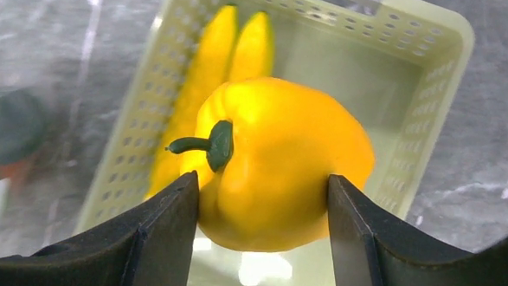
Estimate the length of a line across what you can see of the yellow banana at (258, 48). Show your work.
Real size ≈ 3.0 cm
Endpoints: (236, 44), (273, 51)
Size in pixels = √((273 - 236)² + (51 - 44)²) = 38 px
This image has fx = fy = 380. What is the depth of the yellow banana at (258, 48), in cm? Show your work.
Distance from the camera = focal length × real size / size in pixels = 380 × 3.0 / 38 = 30.0 cm
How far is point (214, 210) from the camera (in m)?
0.137
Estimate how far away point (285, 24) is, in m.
0.339
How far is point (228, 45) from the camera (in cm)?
29.5
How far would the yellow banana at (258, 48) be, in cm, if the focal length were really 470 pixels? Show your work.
Distance from the camera = focal length × real size / size in pixels = 470 × 3.0 / 38 = 37.1 cm
